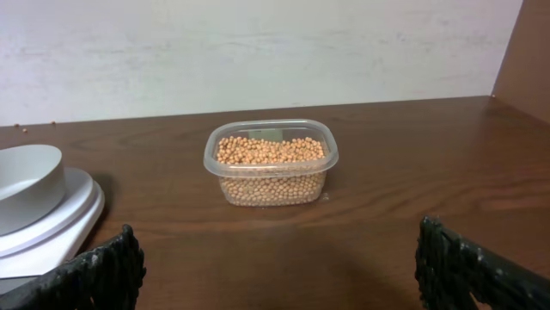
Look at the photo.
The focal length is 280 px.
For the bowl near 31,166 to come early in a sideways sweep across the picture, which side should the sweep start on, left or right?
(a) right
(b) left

b

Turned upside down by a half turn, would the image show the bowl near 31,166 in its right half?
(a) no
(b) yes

b

